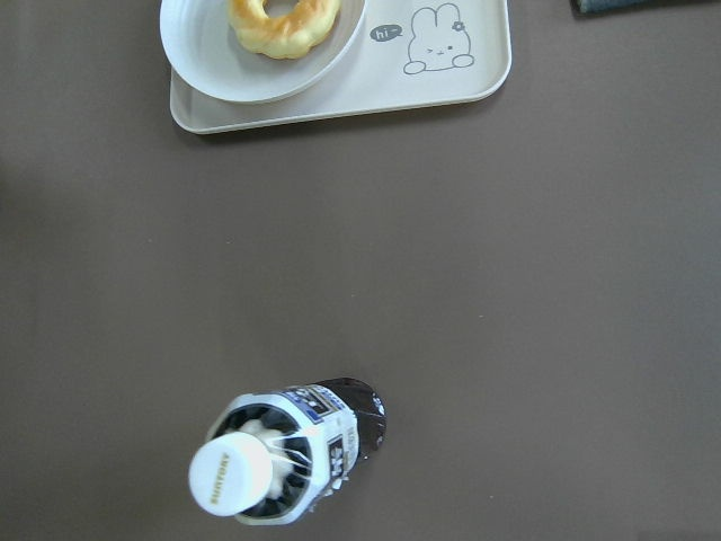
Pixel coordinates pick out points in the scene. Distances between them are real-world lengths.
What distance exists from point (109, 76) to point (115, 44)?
35mm

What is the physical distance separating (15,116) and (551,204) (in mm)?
537

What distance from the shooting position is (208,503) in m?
0.220

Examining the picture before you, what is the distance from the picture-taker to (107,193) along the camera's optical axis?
49.8cm

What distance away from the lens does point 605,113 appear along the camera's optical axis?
41.1 cm

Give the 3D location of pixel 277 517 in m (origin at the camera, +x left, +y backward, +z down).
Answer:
(0.038, -0.236, 0.113)

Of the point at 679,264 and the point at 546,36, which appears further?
the point at 546,36

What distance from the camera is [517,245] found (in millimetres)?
408

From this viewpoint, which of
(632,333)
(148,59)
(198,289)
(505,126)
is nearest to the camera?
(632,333)

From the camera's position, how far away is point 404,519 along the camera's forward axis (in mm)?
389

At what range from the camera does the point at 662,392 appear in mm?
368

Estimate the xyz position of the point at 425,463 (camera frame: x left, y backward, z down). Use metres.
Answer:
(-0.048, -0.393, 0.147)

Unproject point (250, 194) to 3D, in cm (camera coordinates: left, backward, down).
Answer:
(9.9, -46.5, -6.6)

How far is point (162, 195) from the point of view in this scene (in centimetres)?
48.4

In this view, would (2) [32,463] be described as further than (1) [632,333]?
Yes

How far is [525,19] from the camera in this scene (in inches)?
17.29

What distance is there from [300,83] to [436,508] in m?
0.359

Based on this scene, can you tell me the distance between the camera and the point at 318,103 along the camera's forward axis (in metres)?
0.464

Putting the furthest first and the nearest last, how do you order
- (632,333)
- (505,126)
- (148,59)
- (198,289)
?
(148,59), (198,289), (505,126), (632,333)

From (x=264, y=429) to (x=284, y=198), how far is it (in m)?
0.256

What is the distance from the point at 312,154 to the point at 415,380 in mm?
212

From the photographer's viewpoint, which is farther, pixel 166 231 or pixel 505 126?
pixel 166 231

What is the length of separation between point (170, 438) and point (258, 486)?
0.257 metres
